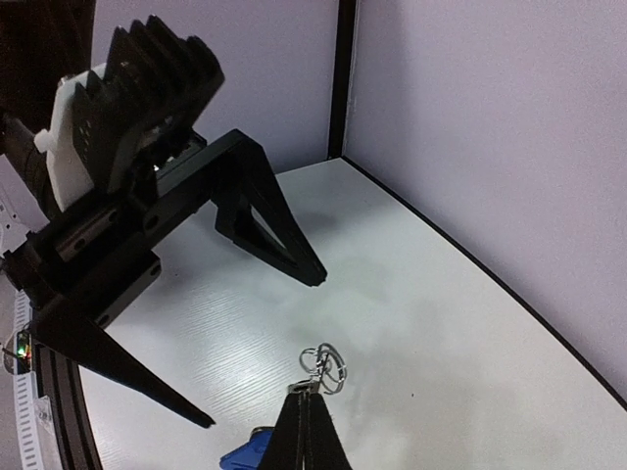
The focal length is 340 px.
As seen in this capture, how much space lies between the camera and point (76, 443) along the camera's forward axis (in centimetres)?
31.5

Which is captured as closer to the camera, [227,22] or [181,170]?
[181,170]

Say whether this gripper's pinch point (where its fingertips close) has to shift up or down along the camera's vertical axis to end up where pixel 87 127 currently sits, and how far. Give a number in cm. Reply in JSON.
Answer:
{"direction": "up", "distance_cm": 7.9}

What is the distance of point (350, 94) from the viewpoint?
818mm

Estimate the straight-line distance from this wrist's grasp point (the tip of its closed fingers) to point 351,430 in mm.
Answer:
342

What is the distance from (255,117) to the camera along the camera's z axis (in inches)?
29.43

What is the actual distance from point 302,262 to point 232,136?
7.2cm

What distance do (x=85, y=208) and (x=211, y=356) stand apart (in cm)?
37.4

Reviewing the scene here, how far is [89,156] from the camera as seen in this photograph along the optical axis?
79 mm

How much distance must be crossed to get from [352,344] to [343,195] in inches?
14.98

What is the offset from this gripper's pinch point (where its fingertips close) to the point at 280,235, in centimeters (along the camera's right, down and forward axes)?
(-1.2, -5.2, 7.1)

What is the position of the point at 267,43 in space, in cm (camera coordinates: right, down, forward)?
(-8.1, -42.1, 65.1)

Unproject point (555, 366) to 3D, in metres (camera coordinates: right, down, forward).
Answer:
(0.418, 0.218, 0.421)

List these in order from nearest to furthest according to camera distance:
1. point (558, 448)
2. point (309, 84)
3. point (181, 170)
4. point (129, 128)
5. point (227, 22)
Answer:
point (129, 128), point (181, 170), point (558, 448), point (227, 22), point (309, 84)

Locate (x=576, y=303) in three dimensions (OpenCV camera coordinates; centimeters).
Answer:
(47.2, 11.7, 44.2)

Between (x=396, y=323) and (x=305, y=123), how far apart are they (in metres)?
0.567

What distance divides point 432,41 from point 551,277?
490 millimetres

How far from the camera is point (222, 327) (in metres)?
0.480

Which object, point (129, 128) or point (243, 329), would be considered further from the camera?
point (243, 329)

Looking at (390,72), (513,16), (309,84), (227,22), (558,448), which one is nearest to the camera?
(558,448)

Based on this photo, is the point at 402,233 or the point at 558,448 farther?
the point at 402,233

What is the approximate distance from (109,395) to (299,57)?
77.1 cm

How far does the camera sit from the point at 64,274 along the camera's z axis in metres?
0.110

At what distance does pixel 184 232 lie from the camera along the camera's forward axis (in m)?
0.638

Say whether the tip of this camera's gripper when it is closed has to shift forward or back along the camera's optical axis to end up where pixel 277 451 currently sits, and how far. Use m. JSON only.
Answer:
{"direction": "back", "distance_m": 0.030}

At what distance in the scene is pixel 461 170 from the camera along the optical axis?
1.964 feet

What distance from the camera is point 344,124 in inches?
34.84
